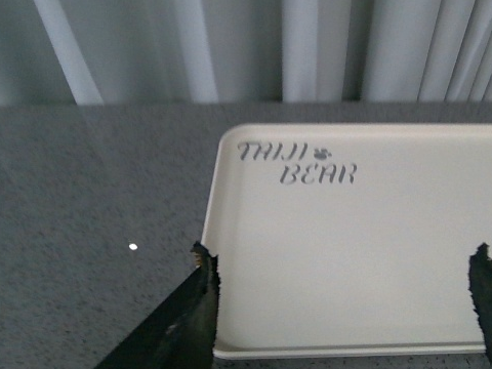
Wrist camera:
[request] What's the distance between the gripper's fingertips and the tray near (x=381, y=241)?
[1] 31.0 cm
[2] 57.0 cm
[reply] [1] 31.0 cm
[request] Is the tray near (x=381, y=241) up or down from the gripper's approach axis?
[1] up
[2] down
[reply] [2] down
